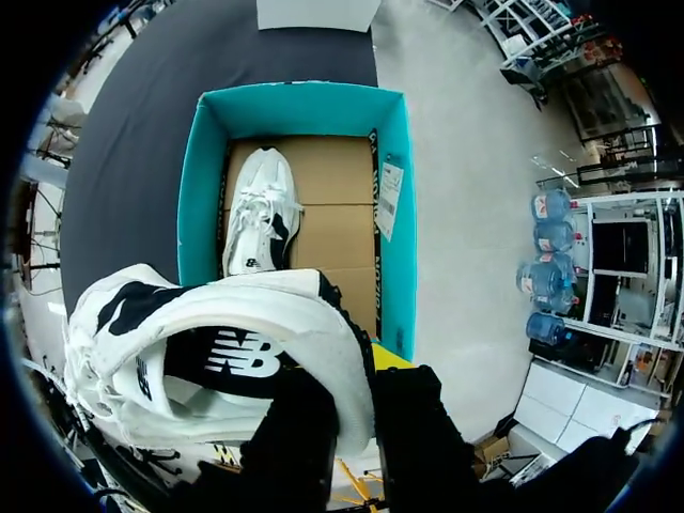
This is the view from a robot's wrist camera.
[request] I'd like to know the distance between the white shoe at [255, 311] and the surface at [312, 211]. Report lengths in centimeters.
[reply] 32.5
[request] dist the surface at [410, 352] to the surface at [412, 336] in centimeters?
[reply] 2.3
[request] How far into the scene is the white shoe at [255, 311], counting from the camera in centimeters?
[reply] 7.2
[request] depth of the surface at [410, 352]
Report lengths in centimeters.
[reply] 27.4
